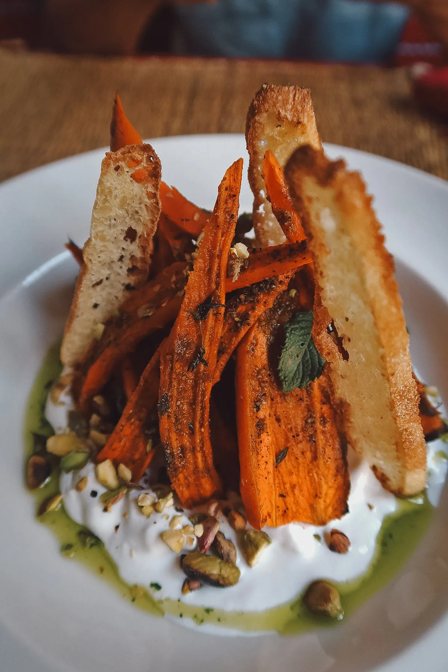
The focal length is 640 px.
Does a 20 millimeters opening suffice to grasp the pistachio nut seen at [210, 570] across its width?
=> yes
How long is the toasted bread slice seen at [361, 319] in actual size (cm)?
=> 10.7 centimeters
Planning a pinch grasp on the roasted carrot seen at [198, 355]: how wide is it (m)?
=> 0.018 meters
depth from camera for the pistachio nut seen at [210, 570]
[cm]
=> 22.2 centimeters
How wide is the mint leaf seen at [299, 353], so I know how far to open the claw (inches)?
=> 0.6 inches
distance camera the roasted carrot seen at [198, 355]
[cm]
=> 21.6 centimeters
